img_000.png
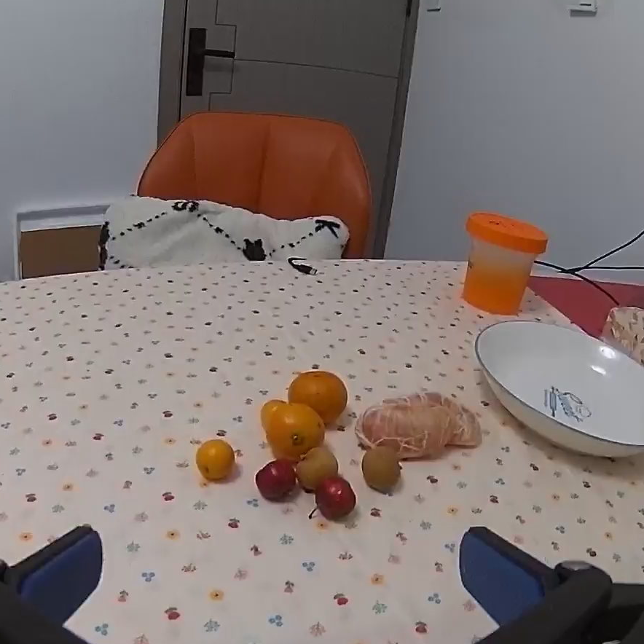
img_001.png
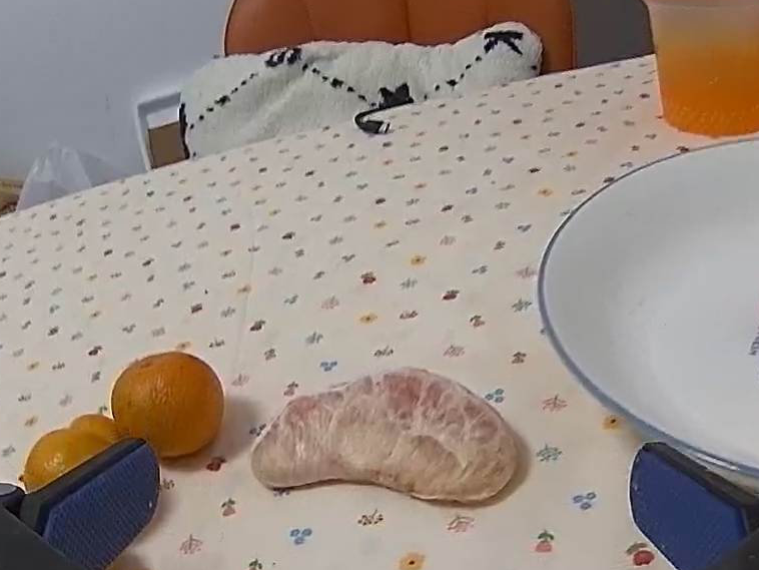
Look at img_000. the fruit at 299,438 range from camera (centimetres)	35
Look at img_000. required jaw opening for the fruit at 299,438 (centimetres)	4
